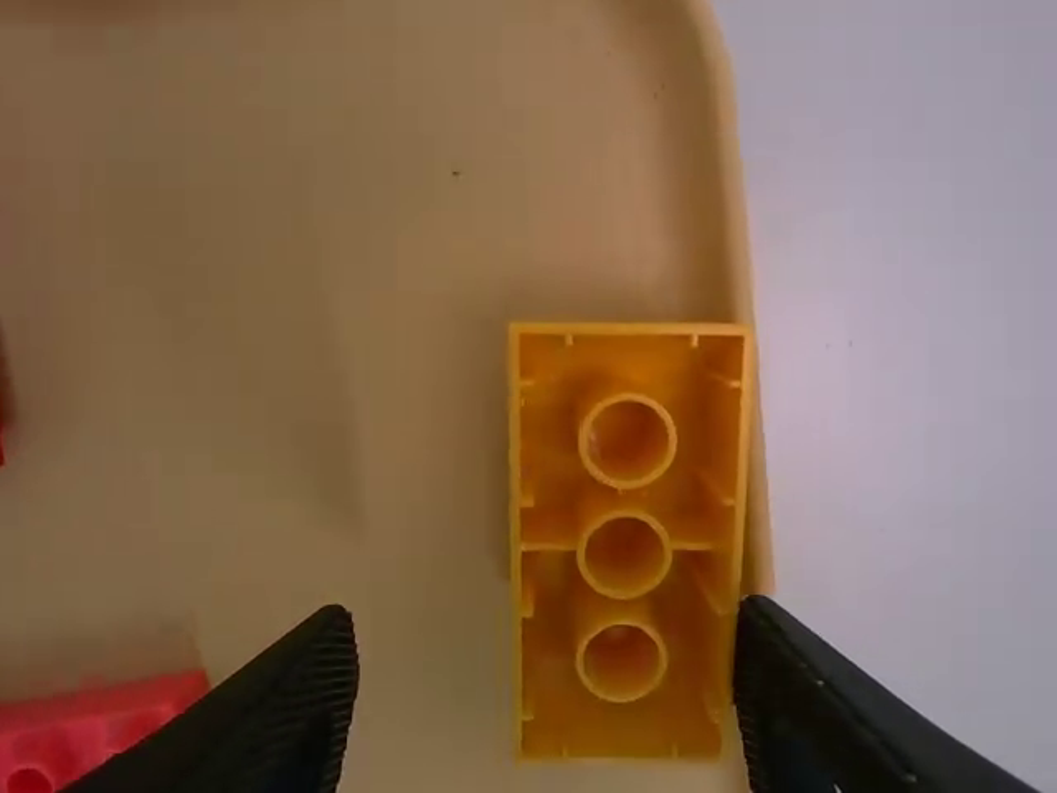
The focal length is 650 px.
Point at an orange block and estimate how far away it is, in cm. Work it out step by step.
Position in the image: (626, 731)
Endpoints: (630, 324), (630, 757)
Apparent span = 757 - 324 = 433 px
Real span ~ 6.3 cm
Distance from the camera = focal length * real span / apparent span = 650 * 6.3 / 433 = 9.5 cm
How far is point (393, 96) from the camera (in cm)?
9.9
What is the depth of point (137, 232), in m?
0.104
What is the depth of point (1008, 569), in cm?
11.6
